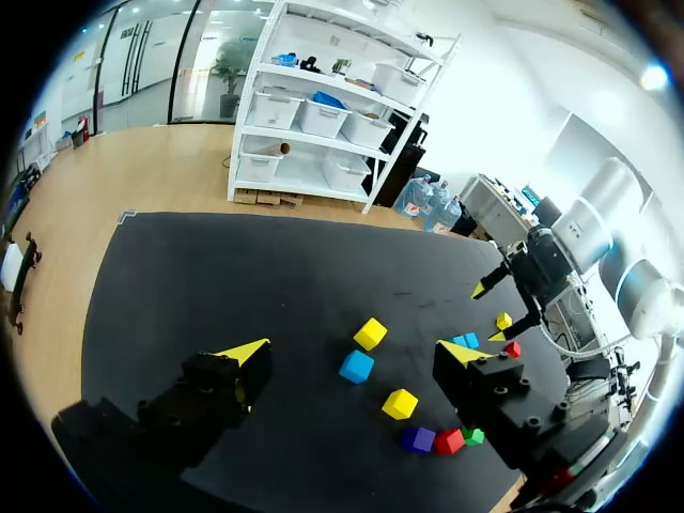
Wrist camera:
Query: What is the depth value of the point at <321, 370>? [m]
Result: 0.26m.
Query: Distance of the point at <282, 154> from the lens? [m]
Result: 1.27m.
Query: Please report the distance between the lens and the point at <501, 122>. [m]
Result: 1.85m.
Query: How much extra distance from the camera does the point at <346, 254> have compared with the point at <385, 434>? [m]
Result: 0.19m.
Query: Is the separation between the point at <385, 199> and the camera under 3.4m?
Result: Yes.
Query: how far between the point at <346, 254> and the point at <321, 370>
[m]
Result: 0.22m.
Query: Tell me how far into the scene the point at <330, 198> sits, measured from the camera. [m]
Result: 1.91m.
